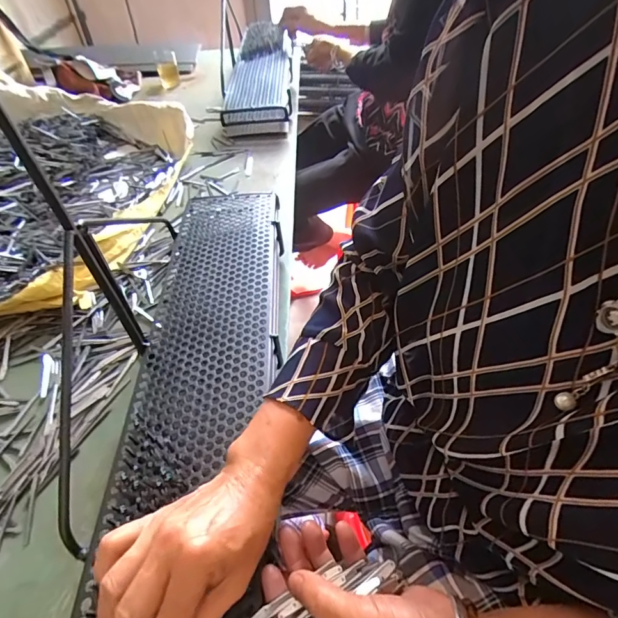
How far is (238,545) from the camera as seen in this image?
0.255m

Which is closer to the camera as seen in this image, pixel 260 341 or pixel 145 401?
pixel 145 401

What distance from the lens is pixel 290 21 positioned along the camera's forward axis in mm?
1163

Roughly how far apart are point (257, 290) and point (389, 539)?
0.313m

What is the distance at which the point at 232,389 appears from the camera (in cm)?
41.8

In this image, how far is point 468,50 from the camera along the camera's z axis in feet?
0.764

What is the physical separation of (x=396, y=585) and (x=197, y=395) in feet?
0.793

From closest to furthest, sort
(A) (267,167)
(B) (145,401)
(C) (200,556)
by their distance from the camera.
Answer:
(C) (200,556)
(B) (145,401)
(A) (267,167)

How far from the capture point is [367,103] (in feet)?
3.183

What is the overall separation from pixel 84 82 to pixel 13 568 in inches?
53.75

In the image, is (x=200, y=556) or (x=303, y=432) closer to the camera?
(x=200, y=556)

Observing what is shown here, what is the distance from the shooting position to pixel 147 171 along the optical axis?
87.4 centimetres

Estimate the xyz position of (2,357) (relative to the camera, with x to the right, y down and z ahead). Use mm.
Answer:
(-418, 67, 562)

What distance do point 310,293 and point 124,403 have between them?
3.236 ft

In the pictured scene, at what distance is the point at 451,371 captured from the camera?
30.3 cm

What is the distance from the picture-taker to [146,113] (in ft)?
3.210

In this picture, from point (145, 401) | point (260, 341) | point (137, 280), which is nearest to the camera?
point (145, 401)

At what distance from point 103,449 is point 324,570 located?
0.976ft

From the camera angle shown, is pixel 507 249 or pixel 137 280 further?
pixel 137 280

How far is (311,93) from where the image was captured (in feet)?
6.954

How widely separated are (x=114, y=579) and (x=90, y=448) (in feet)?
0.833

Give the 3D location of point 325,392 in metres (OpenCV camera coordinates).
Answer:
(0.014, 0.068, 0.337)

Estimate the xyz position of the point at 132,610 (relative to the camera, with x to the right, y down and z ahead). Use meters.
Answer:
(-0.100, 0.169, 0.232)
